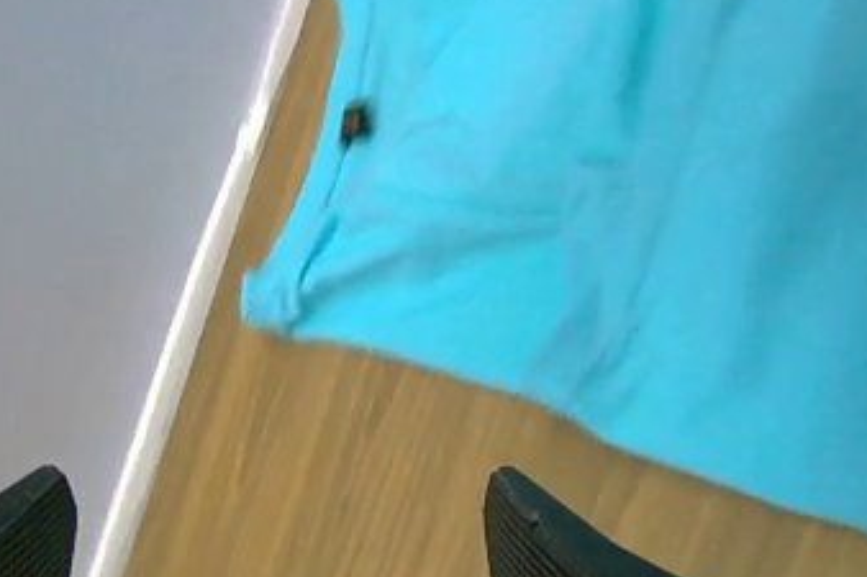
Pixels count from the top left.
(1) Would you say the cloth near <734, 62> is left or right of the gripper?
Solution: Confirmed: right.
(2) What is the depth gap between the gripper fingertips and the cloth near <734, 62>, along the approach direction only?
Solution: Looks like 0.189 meters.
